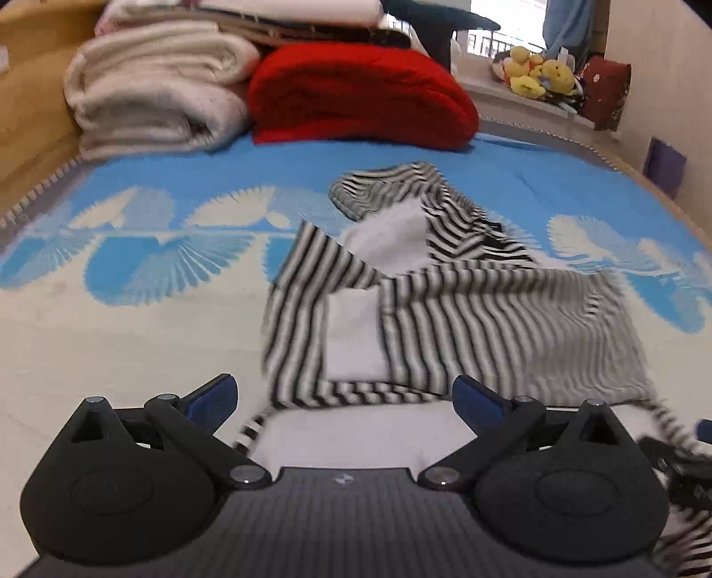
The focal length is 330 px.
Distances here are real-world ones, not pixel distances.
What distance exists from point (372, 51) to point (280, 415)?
0.775 meters

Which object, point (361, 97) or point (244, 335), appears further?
point (361, 97)

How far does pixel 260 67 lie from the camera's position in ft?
2.137

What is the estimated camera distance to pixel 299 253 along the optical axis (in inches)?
13.25

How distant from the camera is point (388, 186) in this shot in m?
0.533

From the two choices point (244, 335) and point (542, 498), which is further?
point (244, 335)

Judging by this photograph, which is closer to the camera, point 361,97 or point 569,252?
point 569,252

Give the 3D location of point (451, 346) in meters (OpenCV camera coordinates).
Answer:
(0.095, 0.044, 0.290)

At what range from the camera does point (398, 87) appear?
639 mm

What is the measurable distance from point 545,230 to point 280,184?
19.22 inches

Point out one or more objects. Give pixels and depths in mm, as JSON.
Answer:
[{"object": "blue-and-cream patterned bed cover", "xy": [133, 337], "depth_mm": 308}]

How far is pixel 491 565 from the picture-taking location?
0.035 meters

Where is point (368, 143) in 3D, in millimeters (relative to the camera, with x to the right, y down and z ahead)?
(53, -382, 761)

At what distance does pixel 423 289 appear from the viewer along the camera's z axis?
0.323m

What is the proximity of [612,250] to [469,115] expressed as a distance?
0.475 metres

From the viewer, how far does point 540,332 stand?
0.298 metres

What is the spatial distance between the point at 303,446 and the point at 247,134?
2.698 ft

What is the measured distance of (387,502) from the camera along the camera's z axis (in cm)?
5.2
